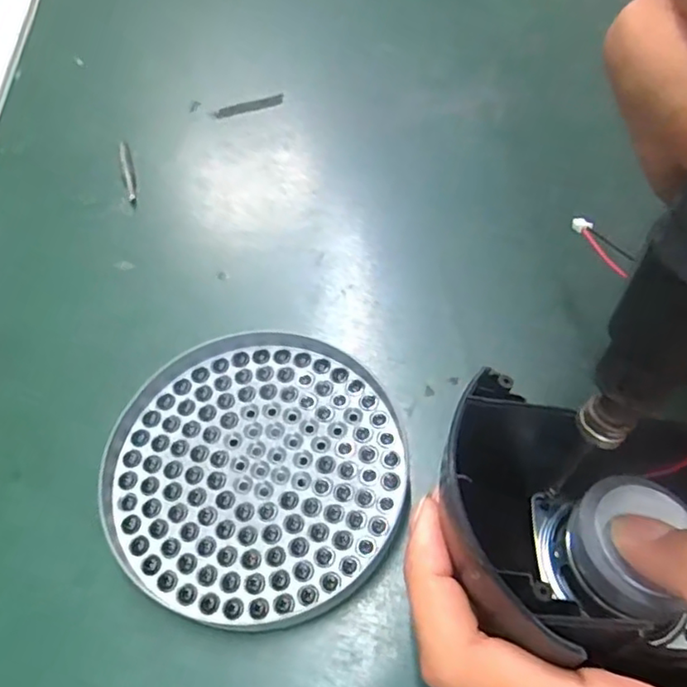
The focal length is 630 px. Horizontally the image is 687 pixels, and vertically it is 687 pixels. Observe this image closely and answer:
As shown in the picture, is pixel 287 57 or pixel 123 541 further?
pixel 287 57

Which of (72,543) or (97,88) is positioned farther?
(97,88)

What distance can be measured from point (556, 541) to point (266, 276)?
0.596 ft

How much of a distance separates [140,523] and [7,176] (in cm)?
22.0

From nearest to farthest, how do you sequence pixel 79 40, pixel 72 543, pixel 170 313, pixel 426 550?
pixel 426 550 < pixel 72 543 < pixel 170 313 < pixel 79 40

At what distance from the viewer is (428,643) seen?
15.9 cm

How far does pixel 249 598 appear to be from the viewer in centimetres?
22.2

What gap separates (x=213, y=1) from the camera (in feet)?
1.420

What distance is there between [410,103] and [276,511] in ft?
0.830

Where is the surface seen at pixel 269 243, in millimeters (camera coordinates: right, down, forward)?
(-37, -50, 322)

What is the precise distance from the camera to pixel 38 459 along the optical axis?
265 millimetres

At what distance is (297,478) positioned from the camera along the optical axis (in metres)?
0.244

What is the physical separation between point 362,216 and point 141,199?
0.380ft

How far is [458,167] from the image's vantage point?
1.127ft

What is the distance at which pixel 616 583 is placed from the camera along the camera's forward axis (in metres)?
0.176

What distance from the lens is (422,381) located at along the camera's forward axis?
277 millimetres

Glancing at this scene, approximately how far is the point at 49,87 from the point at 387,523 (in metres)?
0.330

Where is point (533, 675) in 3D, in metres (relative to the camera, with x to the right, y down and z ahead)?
(0.045, 0.079, 0.146)

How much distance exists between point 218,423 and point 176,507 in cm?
3.7

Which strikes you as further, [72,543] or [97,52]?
[97,52]

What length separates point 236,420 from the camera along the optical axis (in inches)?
10.21

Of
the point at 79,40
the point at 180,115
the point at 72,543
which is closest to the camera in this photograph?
the point at 72,543

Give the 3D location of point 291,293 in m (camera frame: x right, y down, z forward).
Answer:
(-0.024, -0.024, 0.305)
